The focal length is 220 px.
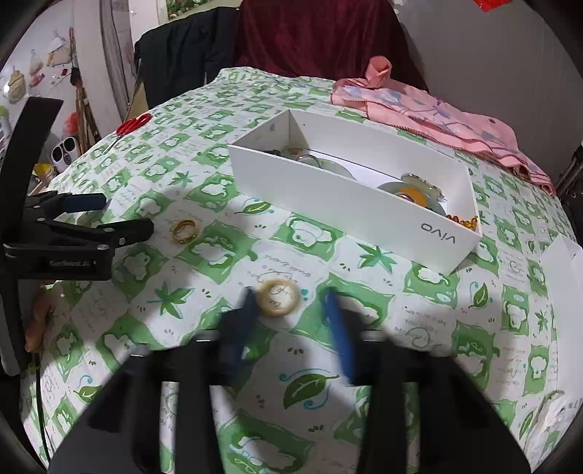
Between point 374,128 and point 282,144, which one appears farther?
point 282,144

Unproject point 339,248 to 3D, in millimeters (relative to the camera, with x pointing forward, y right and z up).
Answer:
(148, 33, -7)

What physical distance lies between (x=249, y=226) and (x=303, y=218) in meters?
0.041

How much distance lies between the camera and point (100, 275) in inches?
3.59

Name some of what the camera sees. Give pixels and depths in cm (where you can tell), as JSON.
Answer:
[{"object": "pale ring", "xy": [278, 296]}, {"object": "wall", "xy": [55, 73]}, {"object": "pink garment", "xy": [437, 113], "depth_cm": 30.2}]

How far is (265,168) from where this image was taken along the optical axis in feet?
0.496

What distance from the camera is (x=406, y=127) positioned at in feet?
0.875

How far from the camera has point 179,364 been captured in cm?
6.2

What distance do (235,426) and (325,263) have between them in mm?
109

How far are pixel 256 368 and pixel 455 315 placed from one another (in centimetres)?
12.6

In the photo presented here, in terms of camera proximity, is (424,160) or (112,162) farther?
(112,162)

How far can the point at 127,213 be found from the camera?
17.2 cm

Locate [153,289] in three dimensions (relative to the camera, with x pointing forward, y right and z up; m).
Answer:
(0.127, -0.090, -0.033)

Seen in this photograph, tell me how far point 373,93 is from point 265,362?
464 millimetres

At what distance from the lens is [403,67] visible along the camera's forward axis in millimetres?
441

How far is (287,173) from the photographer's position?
0.475ft

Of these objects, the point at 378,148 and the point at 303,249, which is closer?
the point at 303,249

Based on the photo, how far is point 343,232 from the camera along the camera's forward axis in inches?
6.20
